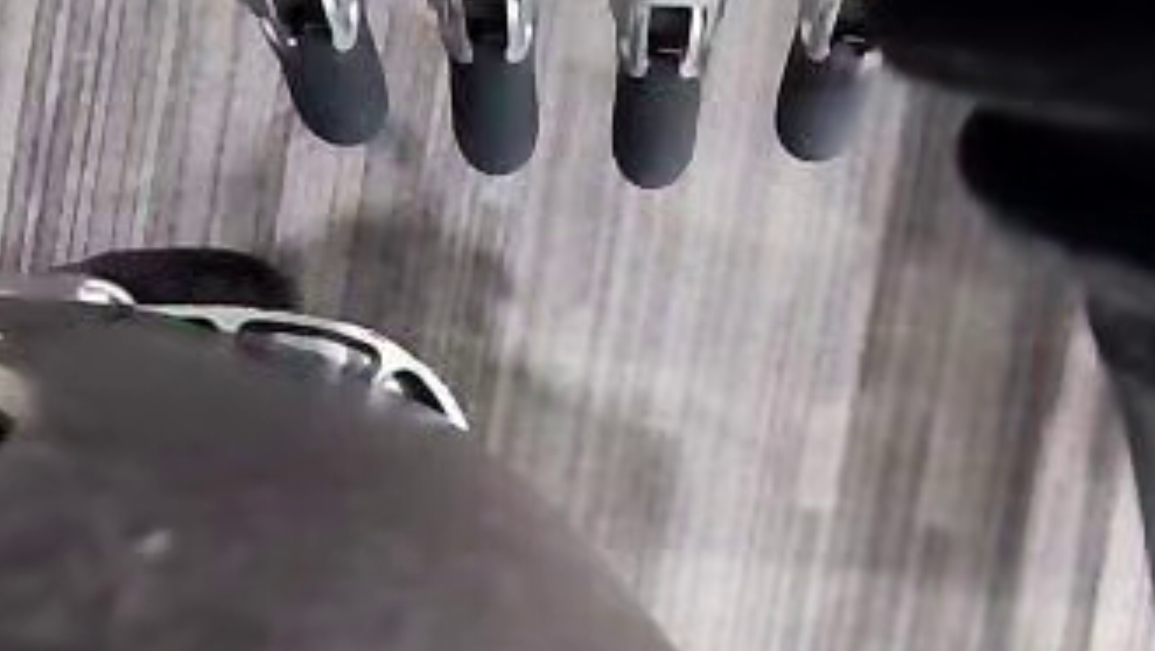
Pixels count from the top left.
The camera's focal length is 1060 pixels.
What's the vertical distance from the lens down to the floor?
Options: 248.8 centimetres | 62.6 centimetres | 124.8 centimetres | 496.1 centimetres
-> 62.6 centimetres
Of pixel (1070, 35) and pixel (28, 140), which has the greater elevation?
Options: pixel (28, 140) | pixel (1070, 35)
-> pixel (1070, 35)
